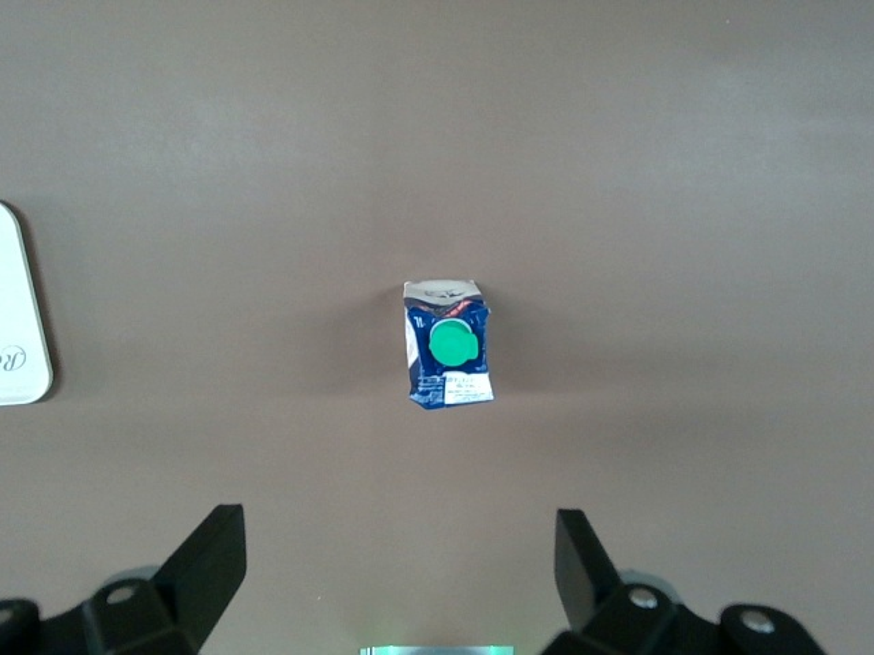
To reach the round green cap located at (454, 347), how far do I go left or right, up or down, forward or back?
1) right: 0.9 in, down: 0.8 in, forward: 8.7 in
2) right: 0.9 in, up: 0.8 in, forward: 8.7 in
3) left: 0.9 in, down: 0.8 in, forward: 8.7 in
4) left: 0.9 in, up: 0.8 in, forward: 8.7 in
2)
